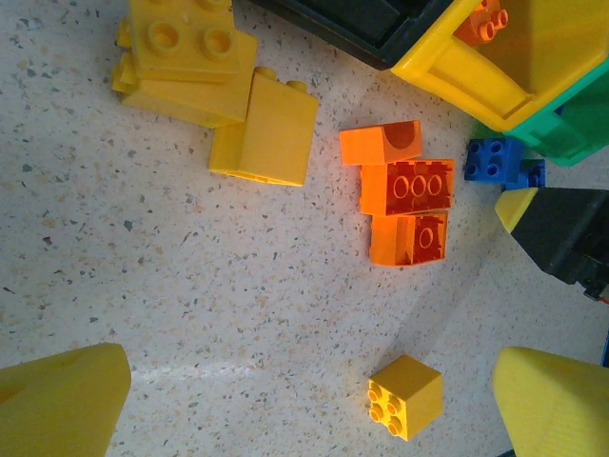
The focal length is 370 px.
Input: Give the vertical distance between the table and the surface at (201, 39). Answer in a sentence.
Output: It's 4.3 centimetres up.
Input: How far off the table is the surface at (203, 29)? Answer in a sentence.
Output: Its height is 4.2 centimetres.
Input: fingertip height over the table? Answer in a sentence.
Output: The tips are 9.3 centimetres up.
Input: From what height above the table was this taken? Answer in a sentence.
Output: It's 16.1 centimetres up.
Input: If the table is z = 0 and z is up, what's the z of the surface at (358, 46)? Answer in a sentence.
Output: Its height is 3.1 centimetres.
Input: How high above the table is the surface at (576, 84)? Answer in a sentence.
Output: It's 6.7 centimetres up.
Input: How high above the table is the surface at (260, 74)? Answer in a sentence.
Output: It's 3.1 centimetres up.
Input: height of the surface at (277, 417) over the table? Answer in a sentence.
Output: Its height is 0.0 centimetres.
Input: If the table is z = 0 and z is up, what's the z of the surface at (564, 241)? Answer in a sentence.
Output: It's 7.4 centimetres up.
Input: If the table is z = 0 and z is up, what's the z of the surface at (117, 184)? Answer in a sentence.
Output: Its height is 0.0 centimetres.
